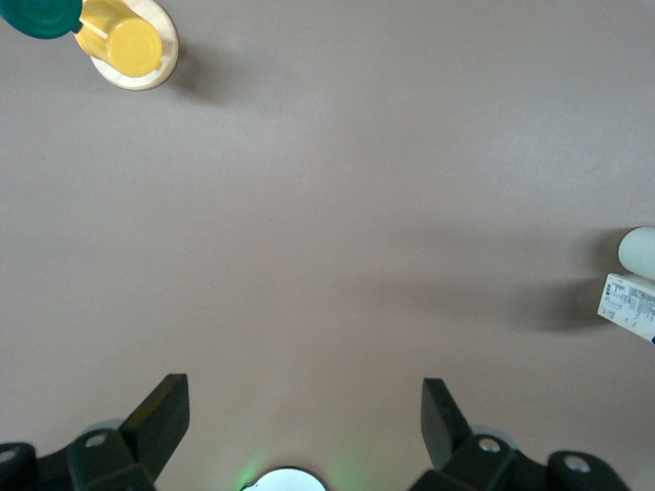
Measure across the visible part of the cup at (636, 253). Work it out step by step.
True size ≈ 7.4 cm
Edges: (636, 228), (636, 274)
Apparent size = 274 − 228 = 46 px
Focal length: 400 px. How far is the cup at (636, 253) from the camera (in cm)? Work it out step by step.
Depth = focal length × true size / apparent size = 400 × 7.4 / 46 = 64.3 cm
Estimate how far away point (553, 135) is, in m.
0.597
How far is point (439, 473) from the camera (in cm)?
9.0
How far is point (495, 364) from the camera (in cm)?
67.4
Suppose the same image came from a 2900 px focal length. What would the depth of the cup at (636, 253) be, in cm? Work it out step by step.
Depth = focal length × true size / apparent size = 2900 × 7.4 / 46 = 466.5 cm
